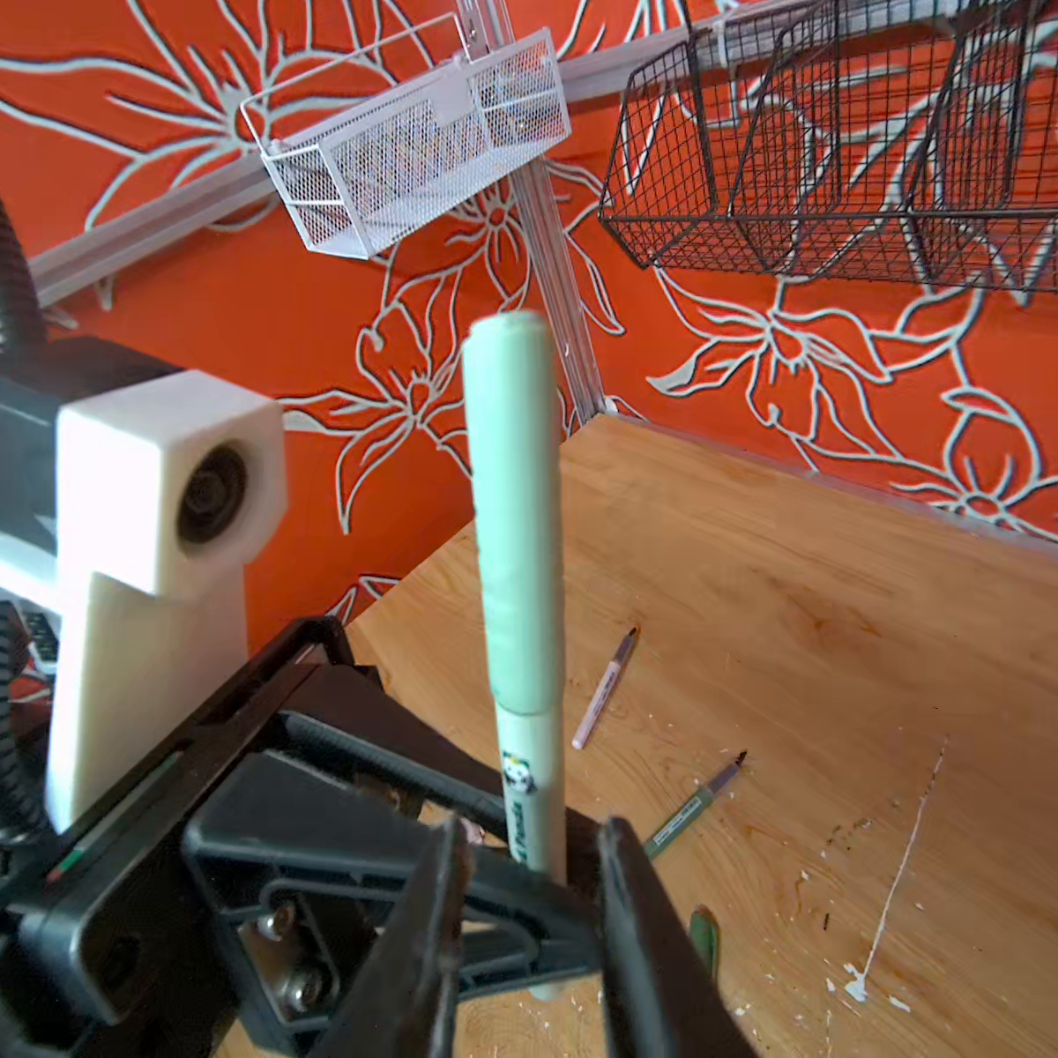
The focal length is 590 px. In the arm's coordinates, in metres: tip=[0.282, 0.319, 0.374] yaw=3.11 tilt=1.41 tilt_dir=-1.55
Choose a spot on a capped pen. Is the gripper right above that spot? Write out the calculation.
Capped pen: pixel (534, 778)
Where the gripper would land: (565, 911)
Error right in the picture ≈ 0.002 m
Error up in the picture ≈ 0.010 m
Picture right, in the arm's axes = (cos(yaw), sin(yaw)) = (cos(3.11), sin(3.11)) = (-1.000, 0.032)
Picture up, in the arm's axes = (-sin(yaw), cos(yaw)) = (-0.032, -1.000)
Move = error right * picture right + error up * picture up = 0.002 * (-1.000, 0.032) + 0.010 * (-0.032, -1.000) = (-0.002, -0.010) m
New position = tip + move = (0.282, 0.319) + (-0.002, -0.010) = (0.280, 0.309) m
Length of the move = sqrt((-0.002)^2 + (-0.010)^2) = 0.010 m
Lined up (within 0.02 m)? 0.010 < 0.02, so yes
